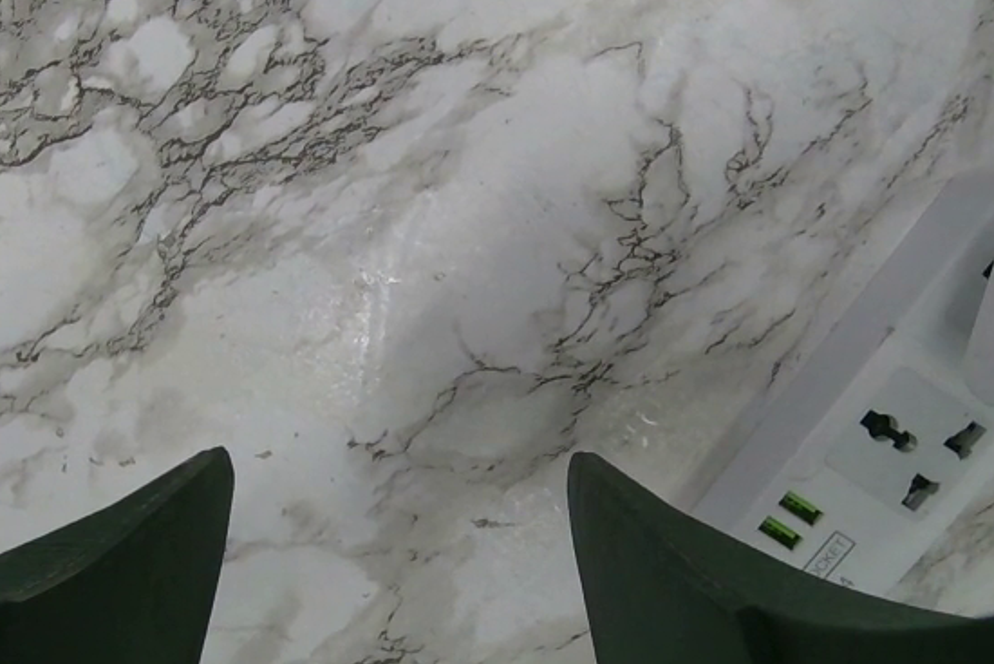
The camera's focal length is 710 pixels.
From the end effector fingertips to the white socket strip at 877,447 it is 14.3 cm.
